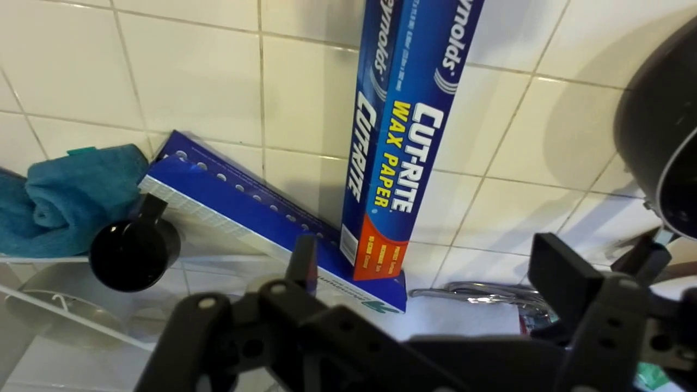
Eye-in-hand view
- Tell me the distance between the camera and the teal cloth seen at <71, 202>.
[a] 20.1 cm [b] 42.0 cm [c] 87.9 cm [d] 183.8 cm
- b
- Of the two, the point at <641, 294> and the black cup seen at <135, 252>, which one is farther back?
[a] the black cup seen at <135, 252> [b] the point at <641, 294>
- a
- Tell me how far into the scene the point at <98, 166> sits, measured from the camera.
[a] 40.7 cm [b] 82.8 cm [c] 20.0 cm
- a
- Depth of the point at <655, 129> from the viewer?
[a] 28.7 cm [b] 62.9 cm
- a
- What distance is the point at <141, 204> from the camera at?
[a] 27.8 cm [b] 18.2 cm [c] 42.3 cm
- c
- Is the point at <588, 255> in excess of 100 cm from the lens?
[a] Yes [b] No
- b
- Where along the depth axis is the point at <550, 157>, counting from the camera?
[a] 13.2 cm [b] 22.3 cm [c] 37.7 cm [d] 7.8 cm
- c
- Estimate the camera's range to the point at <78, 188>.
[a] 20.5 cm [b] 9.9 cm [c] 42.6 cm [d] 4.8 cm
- c
